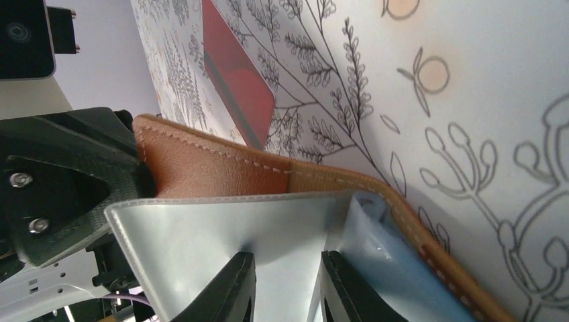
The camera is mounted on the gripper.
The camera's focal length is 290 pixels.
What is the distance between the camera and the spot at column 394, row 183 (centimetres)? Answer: 7.5
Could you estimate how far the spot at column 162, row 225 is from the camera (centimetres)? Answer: 9.9
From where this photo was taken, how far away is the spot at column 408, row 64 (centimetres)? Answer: 6.0
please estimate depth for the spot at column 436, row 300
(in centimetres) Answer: 6.2
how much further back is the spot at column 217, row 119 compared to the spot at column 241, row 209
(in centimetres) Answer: 12.2
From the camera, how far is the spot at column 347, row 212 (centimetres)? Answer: 8.3
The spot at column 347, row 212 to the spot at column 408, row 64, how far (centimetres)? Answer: 4.3
